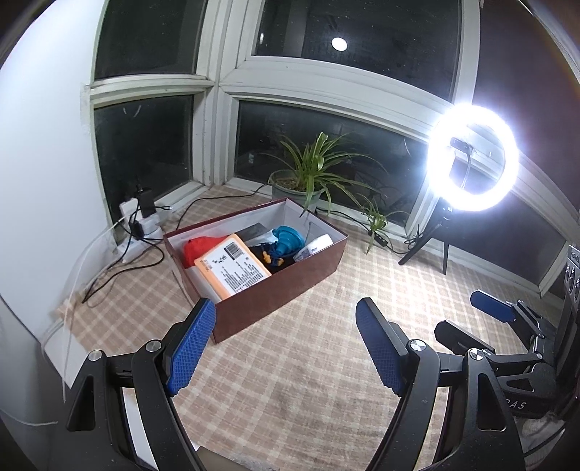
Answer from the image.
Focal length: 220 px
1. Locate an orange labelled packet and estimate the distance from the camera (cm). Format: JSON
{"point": [232, 266], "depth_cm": 34}
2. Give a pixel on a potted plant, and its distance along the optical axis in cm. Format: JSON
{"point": [308, 180], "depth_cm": 49}
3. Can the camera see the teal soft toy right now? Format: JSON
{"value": true}
